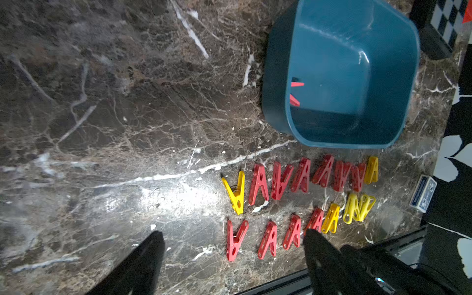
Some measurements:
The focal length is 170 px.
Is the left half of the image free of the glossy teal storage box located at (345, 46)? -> Yes.
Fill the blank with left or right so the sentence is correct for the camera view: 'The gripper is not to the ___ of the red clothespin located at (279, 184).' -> Right.
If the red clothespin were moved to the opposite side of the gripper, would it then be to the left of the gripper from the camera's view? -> Yes.
